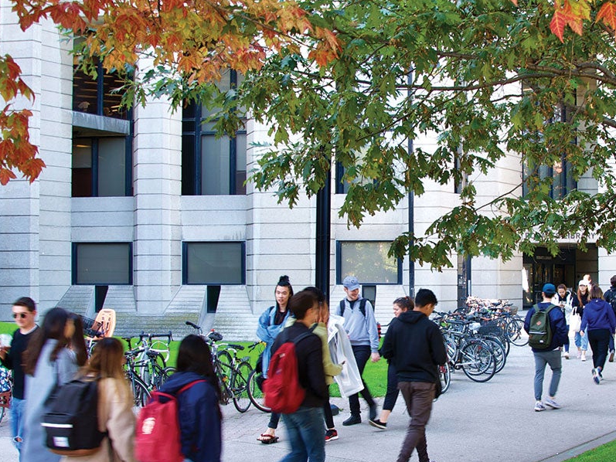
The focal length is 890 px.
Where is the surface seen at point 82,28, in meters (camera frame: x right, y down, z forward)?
(-2.12, -1.91, 8.55)

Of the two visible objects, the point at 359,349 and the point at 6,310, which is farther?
the point at 6,310

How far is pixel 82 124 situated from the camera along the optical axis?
3124cm

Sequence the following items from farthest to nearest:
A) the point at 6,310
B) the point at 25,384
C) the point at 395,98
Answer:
the point at 6,310 → the point at 395,98 → the point at 25,384

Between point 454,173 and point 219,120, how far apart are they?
2.61 metres

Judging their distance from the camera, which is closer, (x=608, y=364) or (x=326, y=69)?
(x=326, y=69)

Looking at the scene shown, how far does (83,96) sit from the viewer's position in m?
32.5

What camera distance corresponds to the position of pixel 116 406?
18.1 ft

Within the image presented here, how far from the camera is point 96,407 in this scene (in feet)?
18.0

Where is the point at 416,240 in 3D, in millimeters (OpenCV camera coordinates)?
(1085, 96, 8781)

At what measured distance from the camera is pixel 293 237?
29088mm

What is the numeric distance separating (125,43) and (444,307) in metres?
22.4

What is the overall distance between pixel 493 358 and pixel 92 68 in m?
8.96

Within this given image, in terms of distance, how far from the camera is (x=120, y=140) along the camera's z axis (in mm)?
33010

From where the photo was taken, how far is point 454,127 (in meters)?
9.50

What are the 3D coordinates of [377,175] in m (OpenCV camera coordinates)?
(0.69, -0.55, 8.74)

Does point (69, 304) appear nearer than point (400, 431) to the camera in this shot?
No

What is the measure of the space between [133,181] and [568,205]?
2292 centimetres

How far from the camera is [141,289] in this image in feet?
99.9

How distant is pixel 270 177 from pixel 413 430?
9.85 ft

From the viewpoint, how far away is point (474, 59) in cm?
855

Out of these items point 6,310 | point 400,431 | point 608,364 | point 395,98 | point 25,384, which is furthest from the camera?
point 6,310

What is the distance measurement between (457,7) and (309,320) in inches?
137
